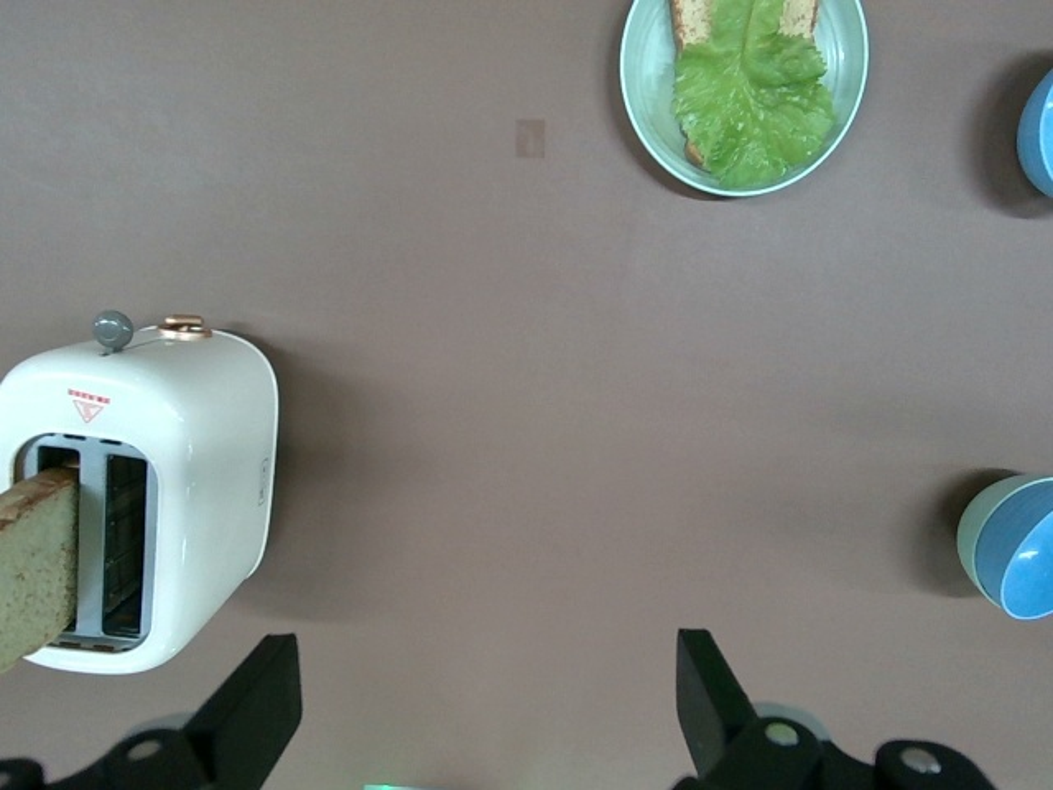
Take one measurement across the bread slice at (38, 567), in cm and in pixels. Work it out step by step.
True size ~ 11.4 cm
Edges: (38, 474), (38, 649)
Size in the image = 649 - 474 = 175 px
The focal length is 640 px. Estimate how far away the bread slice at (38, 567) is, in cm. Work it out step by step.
Depth = focal length * true size / size in the image = 640 * 11.4 / 175 = 41.7 cm
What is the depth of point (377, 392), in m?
0.562
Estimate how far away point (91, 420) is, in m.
0.394
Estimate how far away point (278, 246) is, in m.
0.533
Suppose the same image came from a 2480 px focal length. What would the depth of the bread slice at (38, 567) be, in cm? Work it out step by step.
Depth = focal length * true size / size in the image = 2480 * 11.4 / 175 = 161.6 cm
